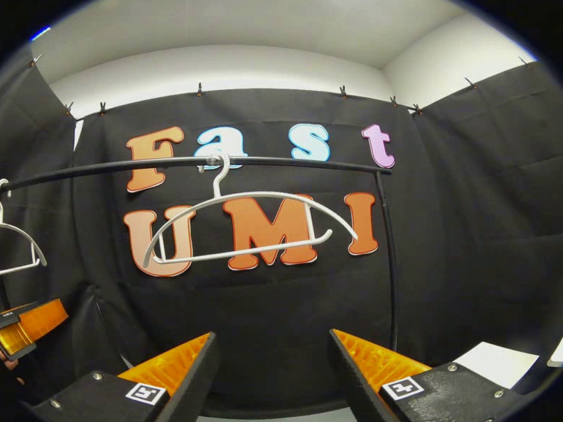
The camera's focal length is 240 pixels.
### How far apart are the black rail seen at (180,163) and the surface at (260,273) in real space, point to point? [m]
about 0.647 m

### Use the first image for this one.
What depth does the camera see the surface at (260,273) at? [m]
about 0.885 m

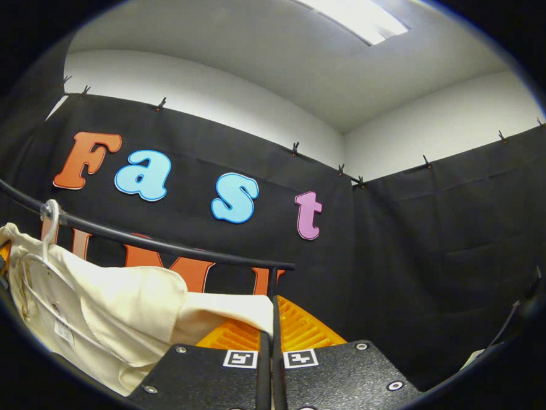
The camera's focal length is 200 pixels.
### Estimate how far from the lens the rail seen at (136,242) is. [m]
about 0.219 m

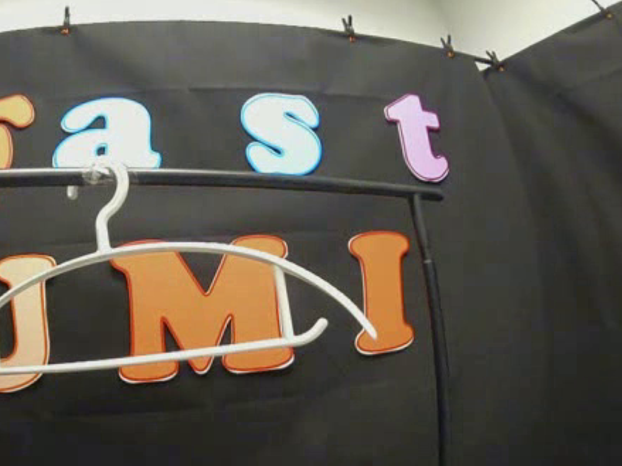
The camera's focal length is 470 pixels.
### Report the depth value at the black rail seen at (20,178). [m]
about 0.337 m

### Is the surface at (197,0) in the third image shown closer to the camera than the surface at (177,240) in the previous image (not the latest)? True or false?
false

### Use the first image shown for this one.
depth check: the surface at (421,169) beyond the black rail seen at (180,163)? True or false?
true

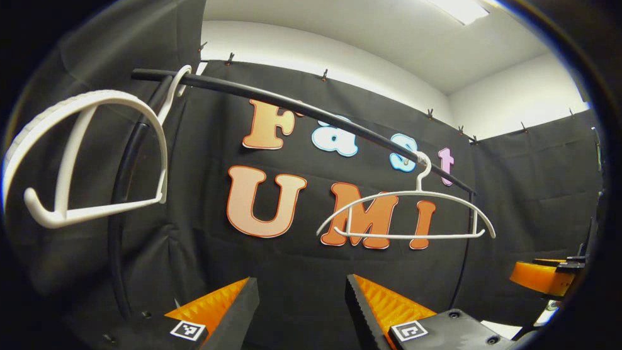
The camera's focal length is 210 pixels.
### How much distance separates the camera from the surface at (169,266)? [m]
about 0.596 m

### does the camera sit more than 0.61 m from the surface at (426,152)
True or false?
true

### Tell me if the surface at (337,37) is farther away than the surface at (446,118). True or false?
false

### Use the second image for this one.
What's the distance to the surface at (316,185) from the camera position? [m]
about 1.156 m

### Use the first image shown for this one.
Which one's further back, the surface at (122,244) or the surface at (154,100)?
the surface at (154,100)

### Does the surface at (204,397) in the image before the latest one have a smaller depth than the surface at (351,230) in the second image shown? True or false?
true

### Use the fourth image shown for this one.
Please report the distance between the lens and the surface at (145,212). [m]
about 0.514 m

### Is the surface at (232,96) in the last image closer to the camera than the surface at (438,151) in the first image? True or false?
true

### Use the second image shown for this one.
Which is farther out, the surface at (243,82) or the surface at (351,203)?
the surface at (243,82)

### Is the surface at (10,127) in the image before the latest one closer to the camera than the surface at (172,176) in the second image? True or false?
false

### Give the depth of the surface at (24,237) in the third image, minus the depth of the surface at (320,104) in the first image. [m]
-0.355 m

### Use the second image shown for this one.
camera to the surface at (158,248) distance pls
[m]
about 0.242 m

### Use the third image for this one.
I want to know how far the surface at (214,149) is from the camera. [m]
about 1.009 m

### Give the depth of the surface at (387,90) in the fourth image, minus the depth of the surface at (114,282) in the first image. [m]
1.065 m

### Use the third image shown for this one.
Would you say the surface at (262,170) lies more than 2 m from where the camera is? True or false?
false

